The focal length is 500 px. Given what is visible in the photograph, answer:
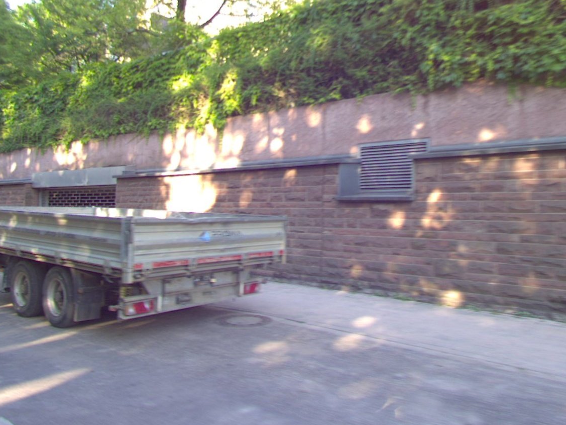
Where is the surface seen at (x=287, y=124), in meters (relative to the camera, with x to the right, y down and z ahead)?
(0.09, -1.86, 10.86)

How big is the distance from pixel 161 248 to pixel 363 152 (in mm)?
5304

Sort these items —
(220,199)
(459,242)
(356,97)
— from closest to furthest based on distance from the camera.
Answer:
(459,242)
(356,97)
(220,199)

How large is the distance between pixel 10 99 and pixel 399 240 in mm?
18147

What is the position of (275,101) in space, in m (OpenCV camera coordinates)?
(-0.17, -2.48, 11.50)

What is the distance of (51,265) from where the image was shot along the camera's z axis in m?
7.41

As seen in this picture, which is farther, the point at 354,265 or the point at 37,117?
the point at 37,117

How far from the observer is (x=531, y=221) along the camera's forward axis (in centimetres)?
698

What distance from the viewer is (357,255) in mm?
8852

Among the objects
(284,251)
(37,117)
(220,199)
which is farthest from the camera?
(37,117)

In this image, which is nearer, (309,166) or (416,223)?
(416,223)

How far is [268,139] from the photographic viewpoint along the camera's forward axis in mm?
11206

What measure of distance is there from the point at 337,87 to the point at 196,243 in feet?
18.0

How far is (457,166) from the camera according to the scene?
773 cm

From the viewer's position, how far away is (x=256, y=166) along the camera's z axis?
1053 cm

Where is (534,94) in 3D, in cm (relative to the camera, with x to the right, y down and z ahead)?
(388, -176, 753)

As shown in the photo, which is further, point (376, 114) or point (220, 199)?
point (220, 199)

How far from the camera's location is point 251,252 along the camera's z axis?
6.51 meters

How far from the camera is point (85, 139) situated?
16274 millimetres

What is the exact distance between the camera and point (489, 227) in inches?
290

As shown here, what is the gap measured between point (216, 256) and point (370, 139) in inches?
182

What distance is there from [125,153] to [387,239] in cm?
935

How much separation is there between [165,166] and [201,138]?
1567 mm
